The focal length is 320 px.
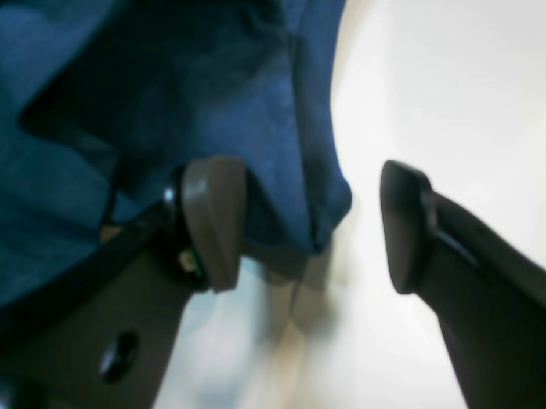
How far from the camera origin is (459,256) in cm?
6.4

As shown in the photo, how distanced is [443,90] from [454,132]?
0.02 meters

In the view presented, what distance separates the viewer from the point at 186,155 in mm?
131

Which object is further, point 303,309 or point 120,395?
point 303,309

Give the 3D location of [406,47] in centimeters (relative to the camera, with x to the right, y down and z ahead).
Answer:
(6.5, -7.6, 14.7)

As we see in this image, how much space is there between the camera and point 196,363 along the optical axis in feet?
0.42

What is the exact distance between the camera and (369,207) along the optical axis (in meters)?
0.14

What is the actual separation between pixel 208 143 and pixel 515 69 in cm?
15.5

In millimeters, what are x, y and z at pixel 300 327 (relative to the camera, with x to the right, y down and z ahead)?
(12, 50, 129)

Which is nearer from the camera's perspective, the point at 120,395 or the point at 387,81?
the point at 120,395

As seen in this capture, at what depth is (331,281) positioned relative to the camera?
132 mm

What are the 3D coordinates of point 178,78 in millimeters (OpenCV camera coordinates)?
(-37, -51, 133)

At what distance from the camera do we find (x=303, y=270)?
13.2cm

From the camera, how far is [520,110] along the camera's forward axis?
144 mm

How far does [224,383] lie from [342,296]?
0.188 feet

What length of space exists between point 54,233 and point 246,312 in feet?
0.26

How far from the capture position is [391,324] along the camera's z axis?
130 mm

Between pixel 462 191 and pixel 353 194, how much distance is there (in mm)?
52

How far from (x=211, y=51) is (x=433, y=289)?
0.394 ft

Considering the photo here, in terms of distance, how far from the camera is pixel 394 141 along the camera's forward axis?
0.462ft
